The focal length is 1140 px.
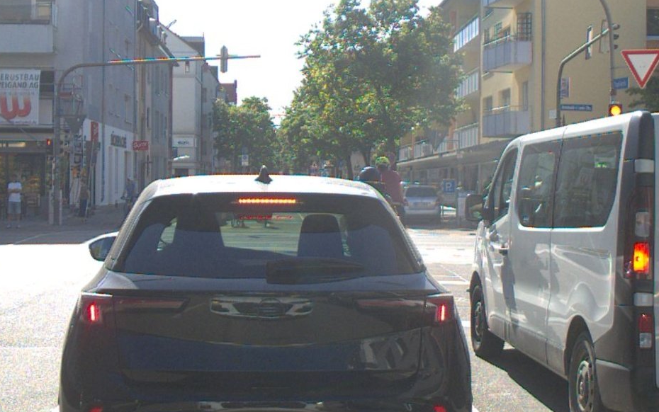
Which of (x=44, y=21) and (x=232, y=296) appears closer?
(x=232, y=296)

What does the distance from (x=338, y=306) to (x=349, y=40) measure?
50.9 meters

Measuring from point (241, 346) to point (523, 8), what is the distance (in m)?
46.7

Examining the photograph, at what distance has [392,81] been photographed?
5274 cm

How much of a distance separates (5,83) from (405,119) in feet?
69.4

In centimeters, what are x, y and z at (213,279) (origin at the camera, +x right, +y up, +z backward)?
(-46, -28, -456)

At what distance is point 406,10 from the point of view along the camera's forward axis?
2246 inches

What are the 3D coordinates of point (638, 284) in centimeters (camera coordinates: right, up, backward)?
(170, -41, -635)

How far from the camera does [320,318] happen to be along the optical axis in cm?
457

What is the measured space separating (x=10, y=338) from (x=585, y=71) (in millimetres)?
39197

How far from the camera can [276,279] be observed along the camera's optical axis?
15.2 feet

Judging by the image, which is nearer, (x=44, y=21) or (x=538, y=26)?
(x=538, y=26)

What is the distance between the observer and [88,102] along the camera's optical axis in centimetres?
4723

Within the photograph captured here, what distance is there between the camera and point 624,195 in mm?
6454

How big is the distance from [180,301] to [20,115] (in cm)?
4117

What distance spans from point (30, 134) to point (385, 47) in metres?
17.0

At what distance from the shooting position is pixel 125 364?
4509 mm

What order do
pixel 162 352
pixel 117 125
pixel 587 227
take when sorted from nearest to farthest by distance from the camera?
pixel 162 352, pixel 587 227, pixel 117 125

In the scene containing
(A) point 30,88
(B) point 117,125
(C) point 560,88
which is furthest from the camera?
(B) point 117,125

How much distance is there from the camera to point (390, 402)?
4545mm

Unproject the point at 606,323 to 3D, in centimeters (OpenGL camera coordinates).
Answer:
(161, -65, -672)

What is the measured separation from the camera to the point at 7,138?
1820 inches
